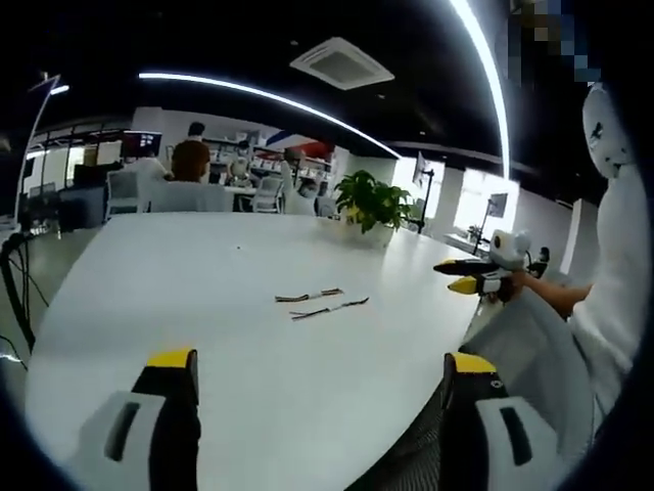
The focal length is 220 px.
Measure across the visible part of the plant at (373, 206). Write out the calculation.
True size ≈ 33.1 cm
Edge pixels: (335, 188), (401, 219)
Size in pixels = √((401 - 335)² + (219 - 188)²) = 73 px
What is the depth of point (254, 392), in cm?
19.3
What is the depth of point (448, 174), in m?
4.941
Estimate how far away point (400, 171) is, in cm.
591.1
